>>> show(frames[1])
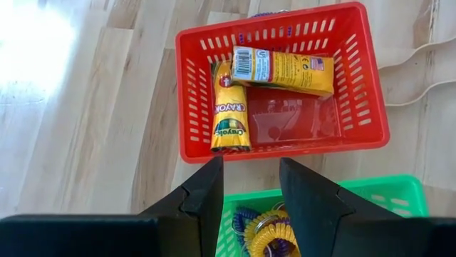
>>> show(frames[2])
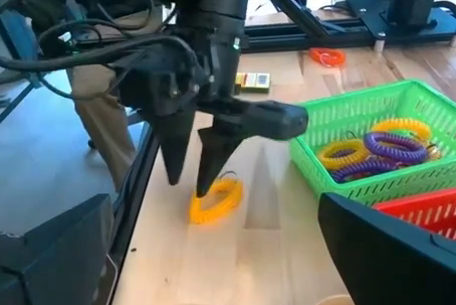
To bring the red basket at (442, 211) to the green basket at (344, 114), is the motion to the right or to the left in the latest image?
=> left
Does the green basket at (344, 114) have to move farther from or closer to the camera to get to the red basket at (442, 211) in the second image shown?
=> closer
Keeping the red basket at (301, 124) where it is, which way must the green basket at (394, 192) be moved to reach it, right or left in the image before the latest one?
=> left
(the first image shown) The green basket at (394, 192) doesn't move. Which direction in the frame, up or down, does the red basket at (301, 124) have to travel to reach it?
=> down
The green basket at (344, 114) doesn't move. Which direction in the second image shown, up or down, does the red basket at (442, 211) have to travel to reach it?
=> up
